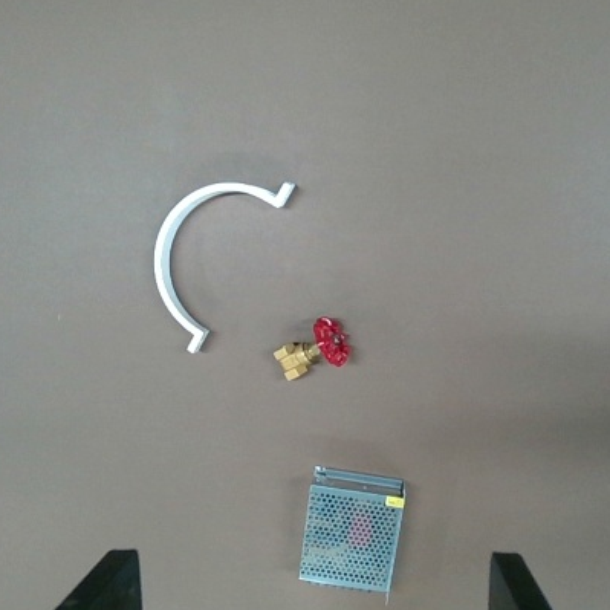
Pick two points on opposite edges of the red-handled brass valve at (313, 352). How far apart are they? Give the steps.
Actual size ≈ 7.4 cm
Edge pixels: (284, 372), (344, 332)
Size in the image = √((344 - 284)² + (372 - 332)²) = 72 px
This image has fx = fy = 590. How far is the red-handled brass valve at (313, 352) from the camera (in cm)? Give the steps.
Distance from the camera = focal length · actual size / size in the image = 590 · 7.4 / 72 = 60.6 cm
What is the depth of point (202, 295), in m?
0.624
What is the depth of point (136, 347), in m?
0.638
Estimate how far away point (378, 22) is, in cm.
56.8
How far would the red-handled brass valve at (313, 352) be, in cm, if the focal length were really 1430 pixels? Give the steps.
Distance from the camera = focal length · actual size / size in the image = 1430 · 7.4 / 72 = 147.0 cm
